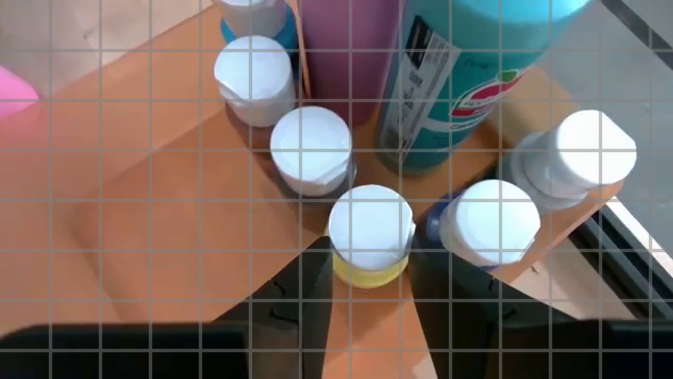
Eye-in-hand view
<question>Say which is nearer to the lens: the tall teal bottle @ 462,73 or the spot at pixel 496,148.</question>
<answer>The tall teal bottle @ 462,73.</answer>
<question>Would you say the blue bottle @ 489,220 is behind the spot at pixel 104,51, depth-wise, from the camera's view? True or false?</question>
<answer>False.</answer>
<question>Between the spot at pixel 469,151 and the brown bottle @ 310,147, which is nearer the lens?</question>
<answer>The brown bottle @ 310,147.</answer>
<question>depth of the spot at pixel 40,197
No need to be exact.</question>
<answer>~21 cm.</answer>
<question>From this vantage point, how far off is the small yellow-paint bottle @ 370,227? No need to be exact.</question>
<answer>~10 cm.</answer>
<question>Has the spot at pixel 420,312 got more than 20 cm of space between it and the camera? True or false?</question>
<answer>False.</answer>
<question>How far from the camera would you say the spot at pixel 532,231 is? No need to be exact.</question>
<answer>~10 cm.</answer>
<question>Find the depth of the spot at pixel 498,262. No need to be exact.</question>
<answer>~10 cm.</answer>
